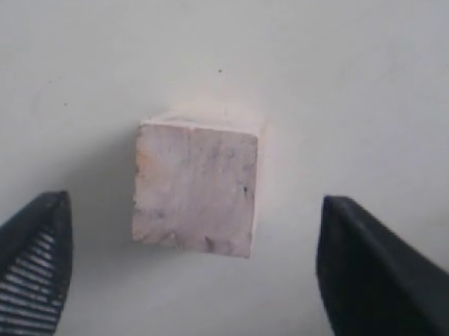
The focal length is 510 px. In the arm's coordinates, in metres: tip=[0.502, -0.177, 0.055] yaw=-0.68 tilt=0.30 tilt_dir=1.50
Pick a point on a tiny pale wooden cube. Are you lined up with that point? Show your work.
Tiny pale wooden cube: at (197, 186)
Going straight down, the gripper lands at: (220, 188)
Error right in the image ≈ -0.007 m
Error up in the image ≈ -0.001 m
Image right, in the arm's axes = (cos(yaw), sin(yaw)) = (cos(-0.68), sin(-0.68)) = (0.778, -0.629)
Image up, in the arm's axes = (-sin(yaw), cos(yaw)) = (0.629, 0.778)
Move = error right · image right + error up · image up = -0.007 · (0.778, -0.629) + (-0.001) · (0.629, 0.778) = (-0.006, 0.004) m
Goal = tip + move = (0.502, -0.177) + (-0.006, 0.004) = (0.496, -0.173) m
Distance to move = √((-0.006)² + 0.004²) = 0.007 m
Lined up (within 0.02 m)? 0.007 < 0.02, so yes
